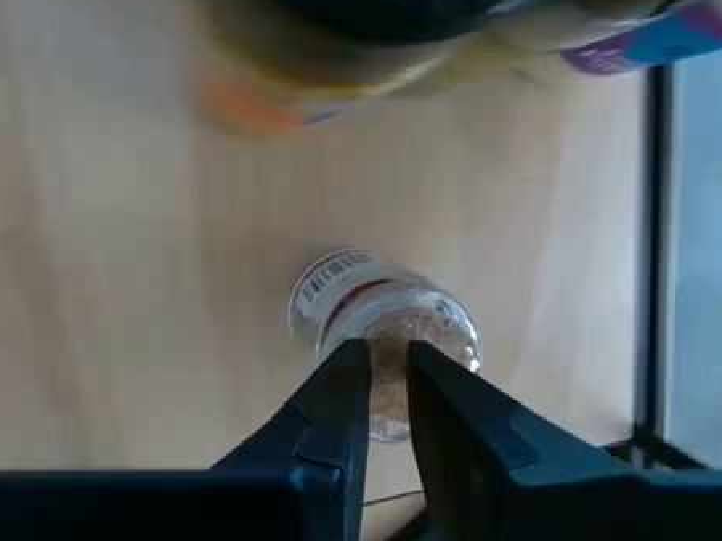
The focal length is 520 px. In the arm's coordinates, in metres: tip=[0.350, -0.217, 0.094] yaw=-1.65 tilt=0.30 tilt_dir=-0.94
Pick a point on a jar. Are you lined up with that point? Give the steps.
Jar: at (363, 299)
Where the gripper would land: (376, 349)
Error right in the image ≈ 0.000 m
Error up in the image ≈ 0.009 m
Image right, in the arm's axes = (cos(yaw), sin(yaw)) = (cos(-1.65), sin(-1.65)) = (-0.079, -0.997)
Image up, in the arm's axes = (-sin(yaw), cos(yaw)) = (0.997, -0.079)
Move = error right × image right + error up × image up = 0.000 × (-0.079, -0.997) + 0.009 × (0.997, -0.079) = (0.009, -0.001) m
Target = tip + move = (0.350, -0.217) + (0.009, -0.001) = (0.359, -0.218) m
Length of the move = √(0.009² + (-0.001)²) = 0.009 m
Lined up (within 0.02 m)? 0.009 < 0.02, so yes
